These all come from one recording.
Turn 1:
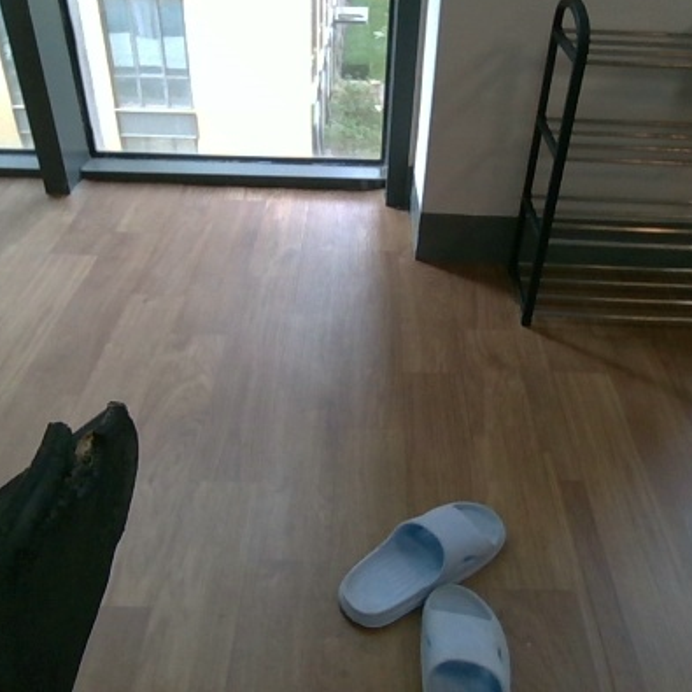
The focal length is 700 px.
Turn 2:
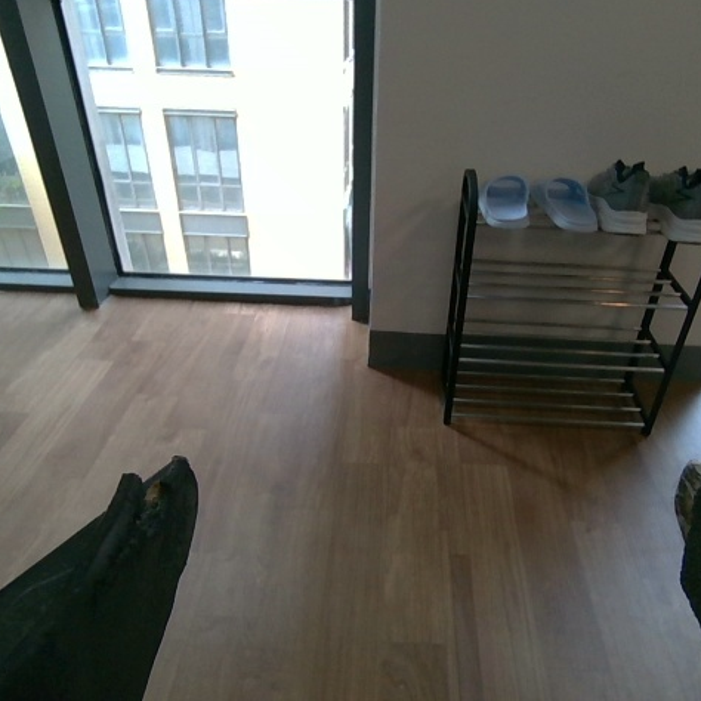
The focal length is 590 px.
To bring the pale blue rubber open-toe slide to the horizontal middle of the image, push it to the left.
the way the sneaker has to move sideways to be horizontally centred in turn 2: left.
